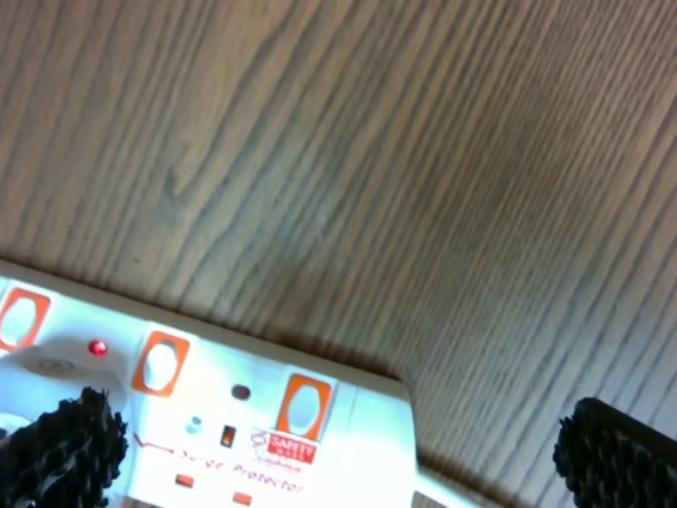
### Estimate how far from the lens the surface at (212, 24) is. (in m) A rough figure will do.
Maybe 0.18 m.

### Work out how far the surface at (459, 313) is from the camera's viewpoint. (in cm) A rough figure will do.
About 18 cm.

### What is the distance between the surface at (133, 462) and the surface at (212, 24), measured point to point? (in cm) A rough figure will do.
17 cm or so.

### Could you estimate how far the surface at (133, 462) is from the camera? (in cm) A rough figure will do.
The camera is 17 cm from the surface at (133, 462).

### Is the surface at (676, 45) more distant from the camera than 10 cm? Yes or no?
Yes.

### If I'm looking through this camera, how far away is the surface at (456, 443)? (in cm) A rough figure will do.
That's 19 cm.

